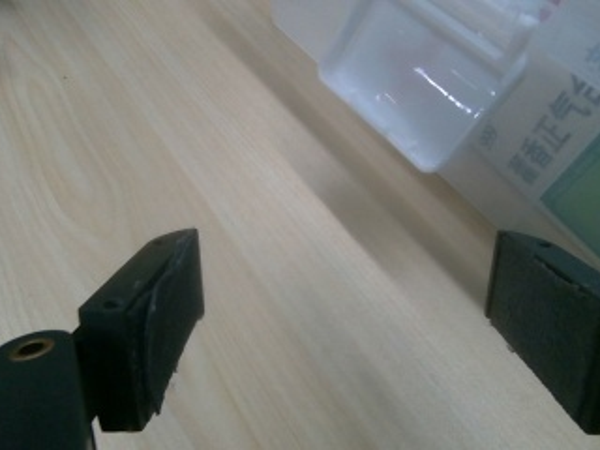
Prompt: What is the depth value of the point at column 175, row 77 in mm? A rough figure will do.
Response: 250

Prompt: Which has more distance from the camera: the point at column 417, row 415 or the point at column 336, row 23?
Response: point at column 336, row 23

Prompt: Is the point at column 552, row 92 less than 90 millimeters away from where the picture was taken?
Response: no

Prompt: Need depth of the point at column 503, row 366 from the camera. Answer in mm. A rough figure will do.
Response: 167

Prompt: How far is the point at column 237, row 267 from me, looking through this camera in mm? A rough figure will do.
Response: 192

Prompt: What's the depth of the point at column 216, row 394 in this frame in mm? A rough figure will do.
Response: 166

